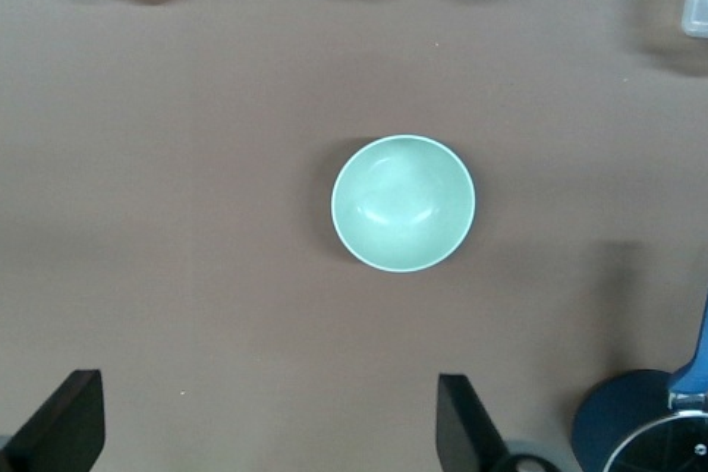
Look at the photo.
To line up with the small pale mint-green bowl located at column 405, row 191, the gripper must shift right.
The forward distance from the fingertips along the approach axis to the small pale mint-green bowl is 41.7cm.
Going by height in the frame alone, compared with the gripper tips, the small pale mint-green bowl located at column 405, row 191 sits higher.
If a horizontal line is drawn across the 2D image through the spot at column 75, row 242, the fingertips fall below it.
